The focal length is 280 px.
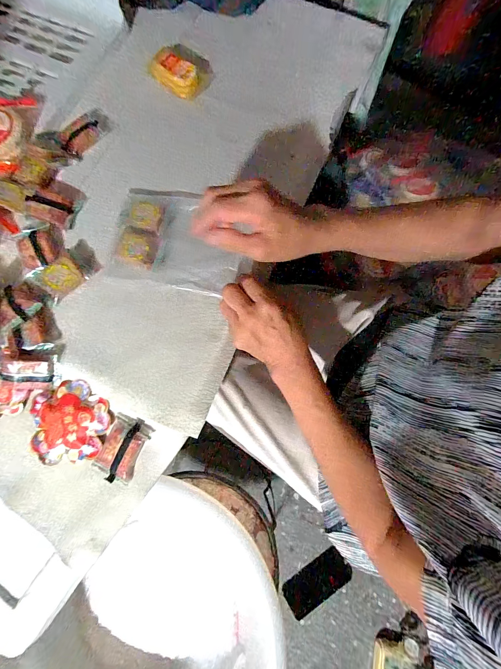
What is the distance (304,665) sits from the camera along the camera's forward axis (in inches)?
25.65

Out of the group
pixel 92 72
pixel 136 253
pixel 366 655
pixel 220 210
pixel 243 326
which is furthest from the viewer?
pixel 366 655

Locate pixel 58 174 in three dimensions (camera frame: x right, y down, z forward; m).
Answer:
(-0.266, -0.222, 0.384)

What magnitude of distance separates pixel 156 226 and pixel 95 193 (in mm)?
108

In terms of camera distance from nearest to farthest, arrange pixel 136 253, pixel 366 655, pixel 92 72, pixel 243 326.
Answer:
pixel 243 326 < pixel 136 253 < pixel 92 72 < pixel 366 655

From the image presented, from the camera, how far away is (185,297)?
0.354 meters

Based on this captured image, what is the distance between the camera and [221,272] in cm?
36.1

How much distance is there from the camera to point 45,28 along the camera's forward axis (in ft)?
1.422

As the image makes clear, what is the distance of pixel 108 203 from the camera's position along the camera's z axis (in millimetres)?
381

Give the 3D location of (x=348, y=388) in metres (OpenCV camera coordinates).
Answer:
(0.130, 0.071, 0.368)

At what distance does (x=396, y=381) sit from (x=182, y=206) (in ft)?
1.145

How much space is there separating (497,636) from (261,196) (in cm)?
32.4

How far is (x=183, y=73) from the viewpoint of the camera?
1.314 feet

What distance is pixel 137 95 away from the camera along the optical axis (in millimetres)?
413

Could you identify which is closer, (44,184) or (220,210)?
(220,210)

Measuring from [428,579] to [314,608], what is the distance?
67.3 centimetres

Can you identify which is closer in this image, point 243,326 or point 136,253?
point 243,326

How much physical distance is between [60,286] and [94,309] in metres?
0.047

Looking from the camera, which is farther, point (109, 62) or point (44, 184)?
point (109, 62)

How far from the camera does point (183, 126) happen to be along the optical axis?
41.1 centimetres

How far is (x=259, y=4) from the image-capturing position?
1.475ft

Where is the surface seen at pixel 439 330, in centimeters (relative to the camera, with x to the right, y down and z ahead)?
(22.3, -0.5, 32.6)

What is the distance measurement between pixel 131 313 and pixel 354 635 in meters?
0.913
